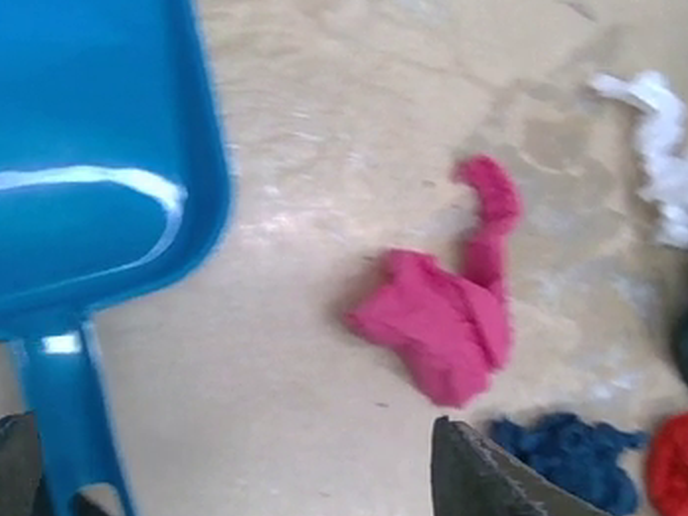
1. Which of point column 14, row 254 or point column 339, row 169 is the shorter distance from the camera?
point column 14, row 254
